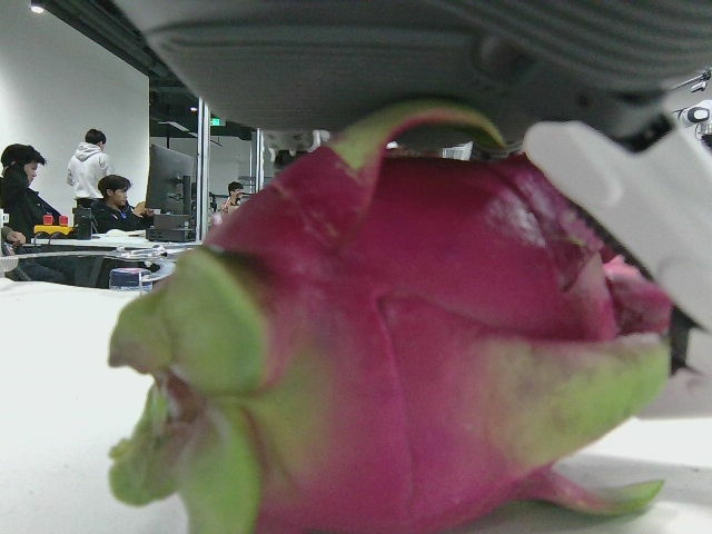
Q: Tell me the distance between the camera and pixel (x=665, y=177). Report lengths in centimeters.
A: About 8 centimetres.
Q: Pixel (x=293, y=243) is how far from the camera? Report lengths in centimeters.
A: About 10 centimetres.
Q: What's the straight distance from pixel (x=546, y=315) over to pixel (x=287, y=477)? Report lengths in centimeters.
A: About 6 centimetres.
Q: Taking 20 centimetres as the threshold, is pixel (x=471, y=391) beyond it from the camera? (Y/N)
A: N.
Q: how far away is pixel (x=674, y=349) from the camera in this shot
Report lengths in centimeters.
A: About 11 centimetres.
